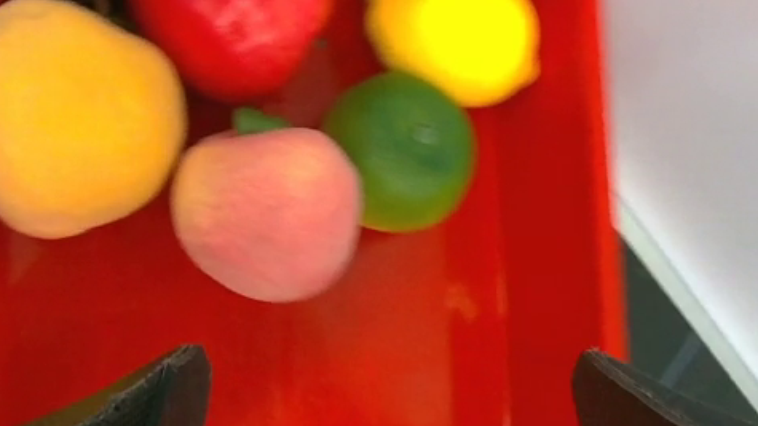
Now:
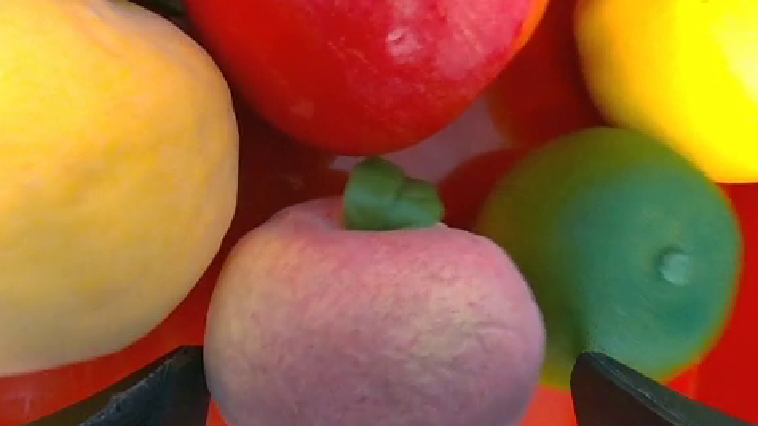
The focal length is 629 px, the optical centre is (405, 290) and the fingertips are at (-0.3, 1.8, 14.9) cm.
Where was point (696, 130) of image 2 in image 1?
[439, 70]
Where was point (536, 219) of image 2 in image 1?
[348, 120]
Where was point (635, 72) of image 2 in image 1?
[397, 44]
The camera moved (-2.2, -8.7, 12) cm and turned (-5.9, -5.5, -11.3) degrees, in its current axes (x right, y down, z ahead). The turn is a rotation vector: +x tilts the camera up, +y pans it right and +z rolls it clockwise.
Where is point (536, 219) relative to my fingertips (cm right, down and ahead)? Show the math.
In image 1: (348, 120)
Lens distortion: small
With the camera's turn undone = (348, 120) rotated by (5.9, 5.5, 11.3) degrees = (449, 47)
Parallax in y = 47 - 219 = -172 px
Pixels from centre = 47 - 290 = -243 px
Depth = (focal length × move down - pixels from centre × move ahead) / parallax = (629 × (-8.7) - (-243) × 12) / (-172) = (-5472.3 - (-2916)) / (-172) = -2556.3 / (-172) = 14.9 cm
Right of the camera = (x - centre x) × depth / focal length = (536 - 405) × 14.9 / 629 = 3.1 cm
Down from the camera = (y - centre y) × depth / focal length = (219 - 290) × 14.9 / 629 = -1.7 cm
From the fingertips = (right, down, depth) - fingertips = (3.1, -1.7, 14.9) - (-0.3, 1.8, 14.9) = (3.4, -3.5, 0.0) cm
Is that point where the fingertips would close? no
